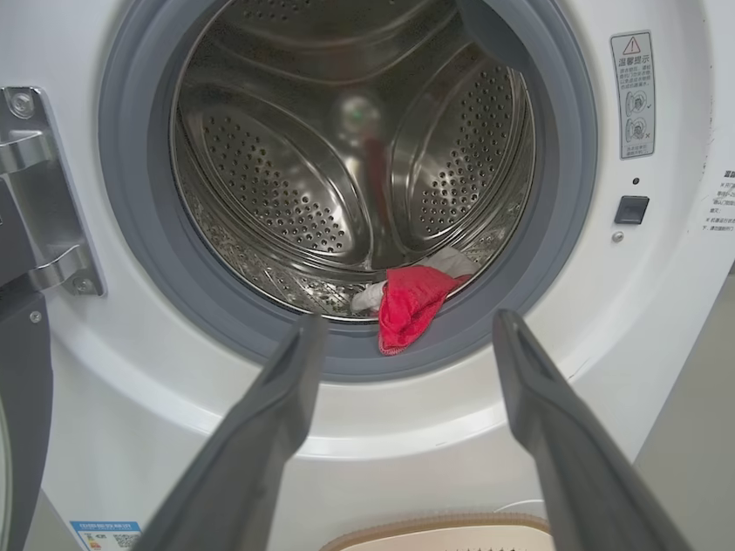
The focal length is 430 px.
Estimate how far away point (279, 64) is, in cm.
56.3
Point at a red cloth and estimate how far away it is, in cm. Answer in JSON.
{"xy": [418, 288], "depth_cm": 42.4}
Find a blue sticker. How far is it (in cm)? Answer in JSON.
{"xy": [107, 538], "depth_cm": 43.8}
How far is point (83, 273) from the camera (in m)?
0.300
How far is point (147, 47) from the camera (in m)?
0.239
